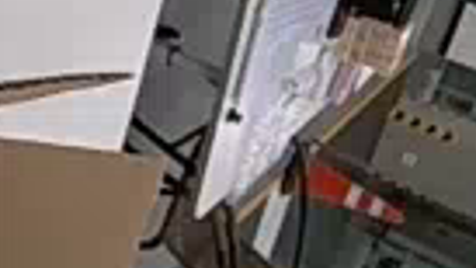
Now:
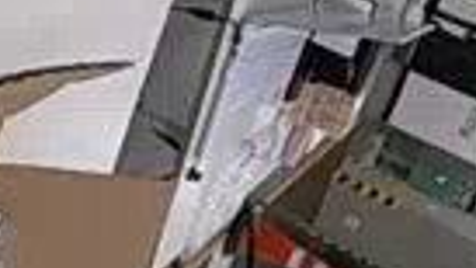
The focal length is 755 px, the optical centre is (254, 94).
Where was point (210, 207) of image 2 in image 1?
[253, 148]
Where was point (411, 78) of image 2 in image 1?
[468, 9]
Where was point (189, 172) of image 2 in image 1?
[228, 114]
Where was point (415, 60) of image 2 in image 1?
out of view
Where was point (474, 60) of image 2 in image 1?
out of view
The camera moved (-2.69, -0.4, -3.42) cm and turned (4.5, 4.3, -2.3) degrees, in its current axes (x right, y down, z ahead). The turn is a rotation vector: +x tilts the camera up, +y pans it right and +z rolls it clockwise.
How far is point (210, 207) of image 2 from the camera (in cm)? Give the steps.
In image 1: (253, 148)
Lens distortion: small
Without the rotation = (253, 148) rotated by (-4.5, -4.3, 2.3) degrees = (193, 207)
Parallax in x = 193 - 210 = -17 px
Pixels from centre = 193 - 254 = -61 px
Depth = (focal length * move right - pixels from centre * move ahead) / parallax = (755 * (-2.69) - (-61) * (-3.42)) / (-17) = (-2030.95 - 208.62) / (-17) = -2239.57 / (-17) = 131.7 cm
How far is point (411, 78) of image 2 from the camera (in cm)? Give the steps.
In image 1: (468, 9)
Lens distortion: small
Without the rotation = (468, 9) rotated by (-4.5, -4.3, 2.3) degrees = (409, 77)
Parallax in x = 409 - 411 = -2 px, too small to triangulate
Depth by eye ~ 1007.7 cm
